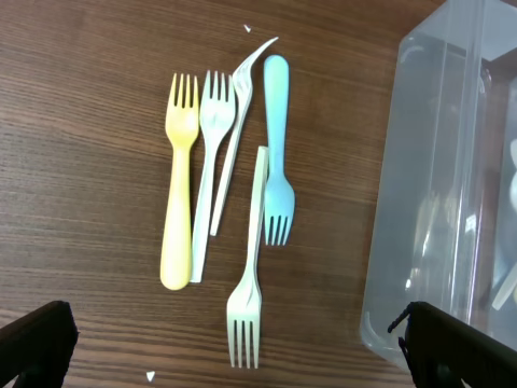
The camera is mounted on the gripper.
I'm trying to aim at the white fork located at (218, 104) — tell me the sideways and up/down shift. Measure in meters.
0.018 left and 0.017 up
From where the fingers are now, what move reaches the blue handle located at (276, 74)? Give all three directions. Measure in meters.
0.029 right, 0.034 up and 0.235 forward
Homework: in the wrist camera image, how far above or below the gripper axis is the container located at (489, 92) (meters)?
0.010 up
Could you tell me the side and height adjustment to line the gripper up with the yellow fork located at (182, 111) (meters)?
0.045 left and 0.011 up
Relative to where the hand is now, is the container left or right?
right
How deep is the white fork located at (218, 104) relative to the fingertips, in the gripper's pointing direction (meters)?
0.200
